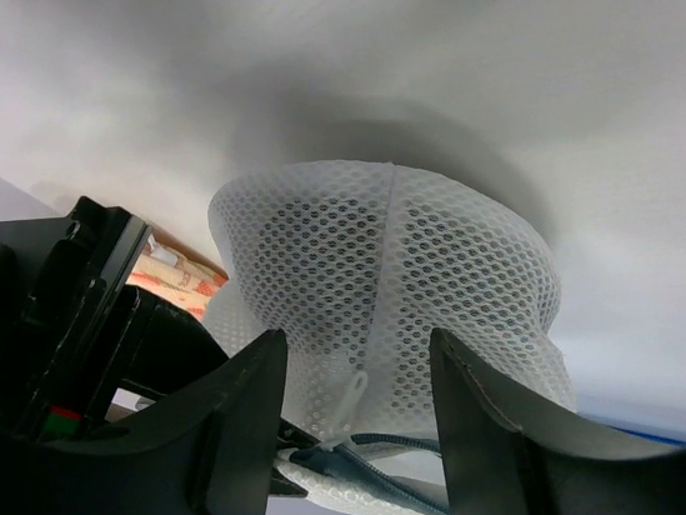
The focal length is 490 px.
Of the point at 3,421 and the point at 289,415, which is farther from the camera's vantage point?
the point at 289,415

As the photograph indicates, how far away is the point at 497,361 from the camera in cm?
16.6

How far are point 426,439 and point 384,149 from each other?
11.1cm

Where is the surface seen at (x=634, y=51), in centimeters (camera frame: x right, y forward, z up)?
(7.3, 12.1, 5.1)

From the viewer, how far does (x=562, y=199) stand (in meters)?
0.181

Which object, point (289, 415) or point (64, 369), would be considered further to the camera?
point (289, 415)

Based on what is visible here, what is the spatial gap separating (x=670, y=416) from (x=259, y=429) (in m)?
0.359

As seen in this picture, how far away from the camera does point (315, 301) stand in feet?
0.581

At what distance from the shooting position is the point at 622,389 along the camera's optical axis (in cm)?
32.9

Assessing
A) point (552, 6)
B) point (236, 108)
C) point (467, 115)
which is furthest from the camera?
point (236, 108)

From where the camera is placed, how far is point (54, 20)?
0.673ft

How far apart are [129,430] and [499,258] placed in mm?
133

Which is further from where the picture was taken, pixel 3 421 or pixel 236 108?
pixel 236 108

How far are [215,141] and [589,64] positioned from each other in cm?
17.2

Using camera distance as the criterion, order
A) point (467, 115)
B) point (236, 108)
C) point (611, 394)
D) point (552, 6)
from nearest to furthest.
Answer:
point (552, 6)
point (467, 115)
point (236, 108)
point (611, 394)

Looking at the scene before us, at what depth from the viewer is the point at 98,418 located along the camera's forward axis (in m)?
0.108

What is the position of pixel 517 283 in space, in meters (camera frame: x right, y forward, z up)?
(0.062, 0.171, -0.009)

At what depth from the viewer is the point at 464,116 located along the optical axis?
0.164 m

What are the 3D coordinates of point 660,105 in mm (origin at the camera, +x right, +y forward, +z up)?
(86, 131, 41)

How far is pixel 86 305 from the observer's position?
0.108 metres

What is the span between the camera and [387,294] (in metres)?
0.168

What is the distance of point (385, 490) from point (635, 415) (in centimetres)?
31.8

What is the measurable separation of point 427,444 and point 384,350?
0.034 metres
